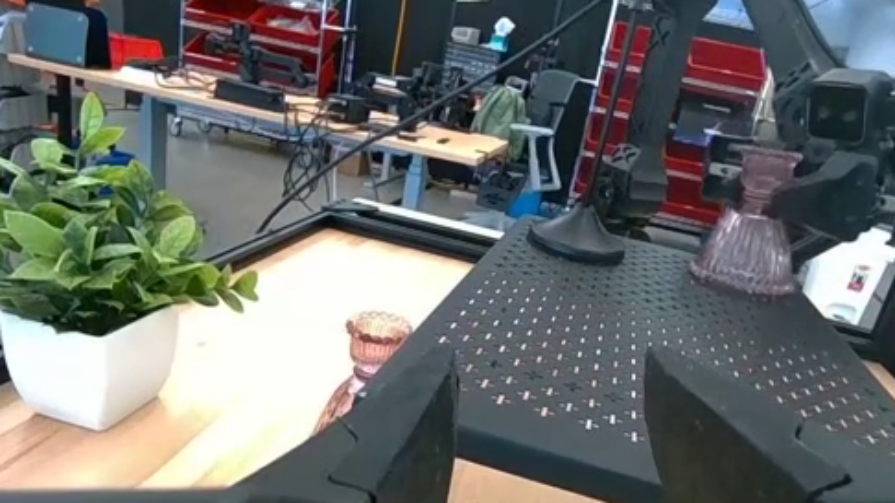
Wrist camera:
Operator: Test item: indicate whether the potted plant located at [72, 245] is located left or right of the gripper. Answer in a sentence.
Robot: With respect to the fingers, the potted plant located at [72, 245] is located on the left.
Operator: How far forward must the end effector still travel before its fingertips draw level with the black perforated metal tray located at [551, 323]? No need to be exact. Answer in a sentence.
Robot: Along where the gripper points, the separation between its tips and the black perforated metal tray located at [551, 323] is 17 centimetres.
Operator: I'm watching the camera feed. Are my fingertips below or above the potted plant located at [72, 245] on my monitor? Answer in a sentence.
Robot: In the picture, the fingertips are below the potted plant located at [72, 245].
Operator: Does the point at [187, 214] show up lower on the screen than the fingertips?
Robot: No.
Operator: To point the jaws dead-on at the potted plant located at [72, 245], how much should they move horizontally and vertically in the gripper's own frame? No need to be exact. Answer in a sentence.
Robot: Aligning the claw with the potted plant located at [72, 245] in gripper coordinates takes 22 centimetres left and 3 centimetres down.
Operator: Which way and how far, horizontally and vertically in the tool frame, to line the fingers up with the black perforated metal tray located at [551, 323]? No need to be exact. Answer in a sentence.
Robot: To line the gripper up with the black perforated metal tray located at [551, 323] in its own frame, it should move 1 centimetre to the right and 7 centimetres down.
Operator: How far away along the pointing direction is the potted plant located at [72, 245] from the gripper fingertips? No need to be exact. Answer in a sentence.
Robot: Along where the gripper points, the separation between its tips and the potted plant located at [72, 245] is 18 centimetres.
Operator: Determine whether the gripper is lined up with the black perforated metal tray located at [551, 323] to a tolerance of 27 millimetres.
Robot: no
